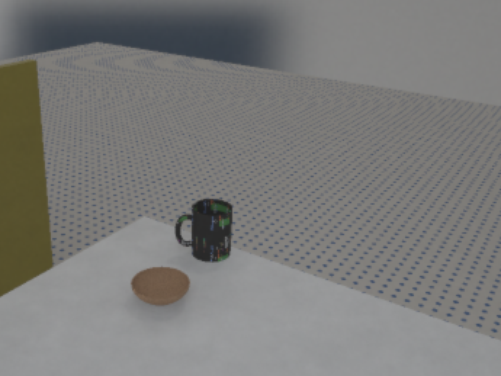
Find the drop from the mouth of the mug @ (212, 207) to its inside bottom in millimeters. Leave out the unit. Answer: 83
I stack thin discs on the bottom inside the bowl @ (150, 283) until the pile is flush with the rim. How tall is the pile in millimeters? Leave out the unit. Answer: 26
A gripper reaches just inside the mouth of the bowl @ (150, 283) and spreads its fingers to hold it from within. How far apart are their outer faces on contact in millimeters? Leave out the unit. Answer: 88
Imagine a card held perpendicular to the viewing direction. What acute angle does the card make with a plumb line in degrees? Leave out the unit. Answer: 24
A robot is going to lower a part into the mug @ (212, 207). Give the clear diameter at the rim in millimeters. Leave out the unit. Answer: 66
